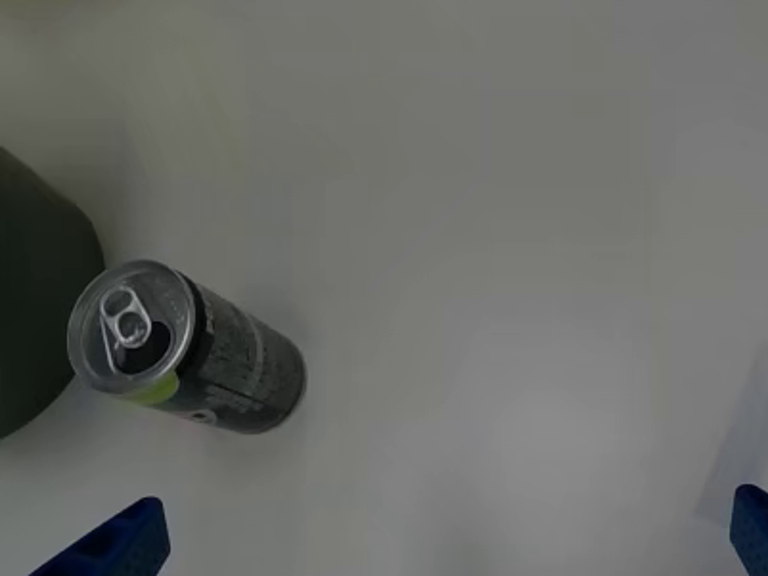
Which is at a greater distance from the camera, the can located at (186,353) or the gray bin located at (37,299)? The gray bin
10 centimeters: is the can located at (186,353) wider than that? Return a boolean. False
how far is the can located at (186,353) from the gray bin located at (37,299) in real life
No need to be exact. ~5 inches
